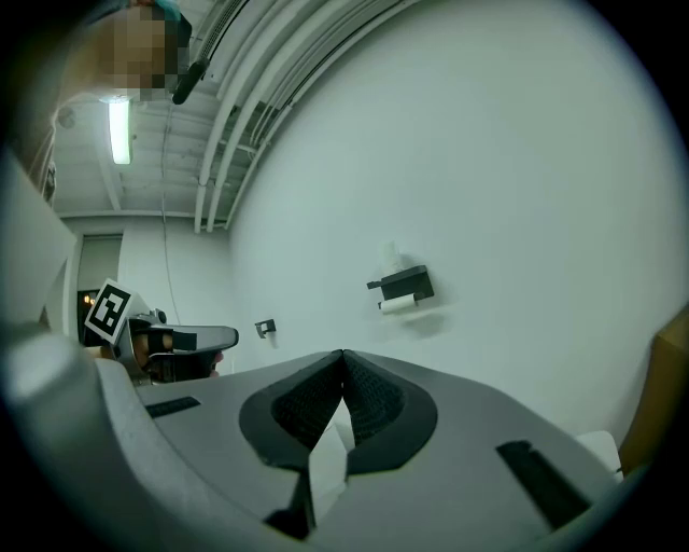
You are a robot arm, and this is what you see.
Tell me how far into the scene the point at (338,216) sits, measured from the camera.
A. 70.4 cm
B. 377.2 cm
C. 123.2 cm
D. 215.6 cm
A
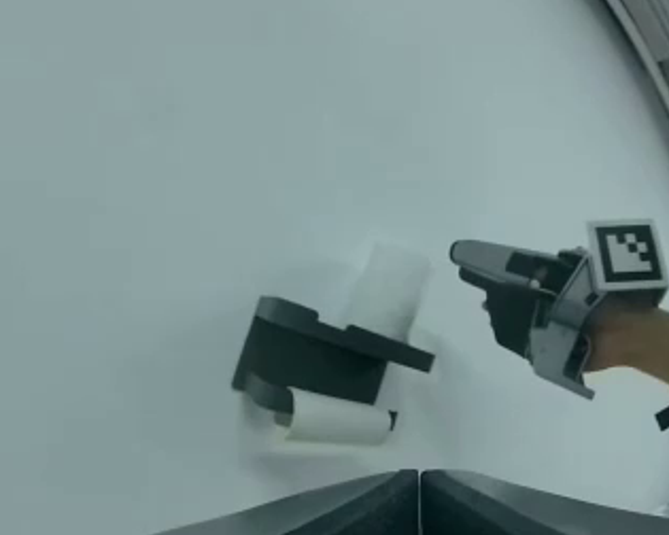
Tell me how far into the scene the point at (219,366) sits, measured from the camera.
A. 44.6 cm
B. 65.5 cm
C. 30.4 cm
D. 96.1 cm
C
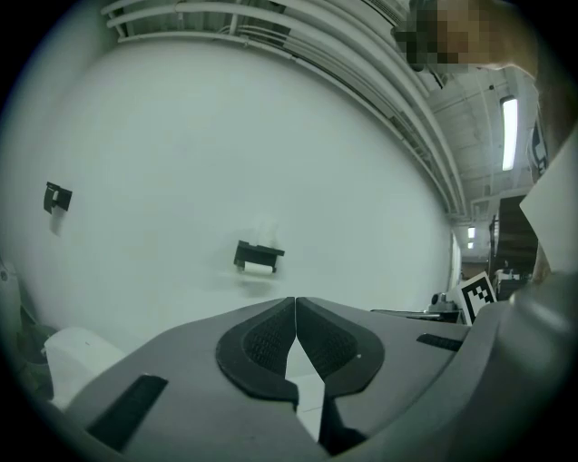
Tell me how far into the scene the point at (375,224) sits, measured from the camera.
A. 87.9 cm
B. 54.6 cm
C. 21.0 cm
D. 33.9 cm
A
